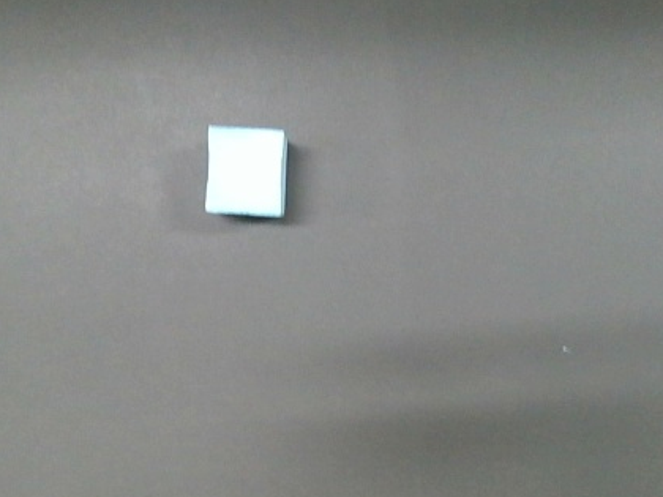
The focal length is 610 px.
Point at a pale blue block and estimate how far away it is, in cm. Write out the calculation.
Position in the image: (247, 156)
Endpoints: (244, 216), (248, 127)
Size in pixels = √((248 - 244)² + (216 - 127)²) = 89 px
Physical size ≈ 6.6 cm
Distance = focal length × physical size / size in pixels = 610 × 6.6 / 89 = 45.2 cm
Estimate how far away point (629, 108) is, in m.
0.500
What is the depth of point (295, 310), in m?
0.532
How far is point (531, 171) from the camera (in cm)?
51.0
